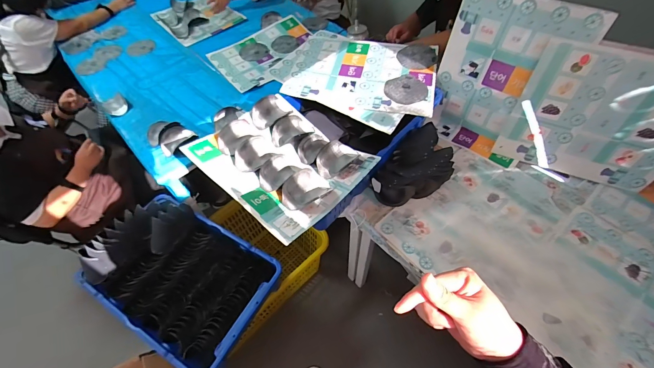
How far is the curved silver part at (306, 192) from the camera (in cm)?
81.6
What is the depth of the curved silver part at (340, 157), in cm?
90.6
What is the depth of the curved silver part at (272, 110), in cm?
101.8
